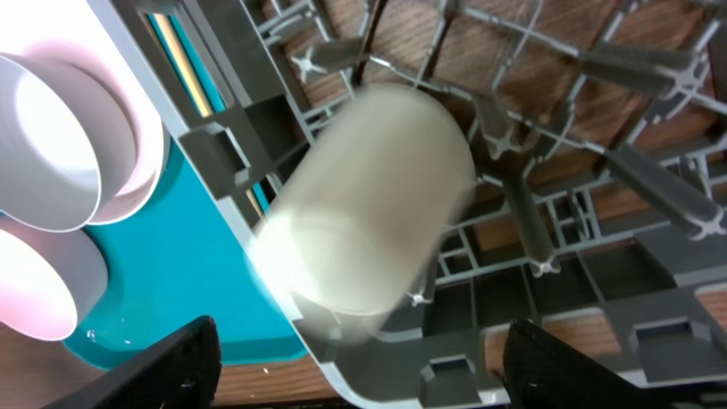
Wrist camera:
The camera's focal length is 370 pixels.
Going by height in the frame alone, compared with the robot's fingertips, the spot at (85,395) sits lower.
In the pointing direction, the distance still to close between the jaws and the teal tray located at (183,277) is 0.19 meters.
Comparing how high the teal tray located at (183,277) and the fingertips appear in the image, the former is higher.
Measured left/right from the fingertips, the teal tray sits 0.16 meters to the left.
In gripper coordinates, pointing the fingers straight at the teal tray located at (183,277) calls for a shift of 0.16 meters to the left and 0.12 meters down.
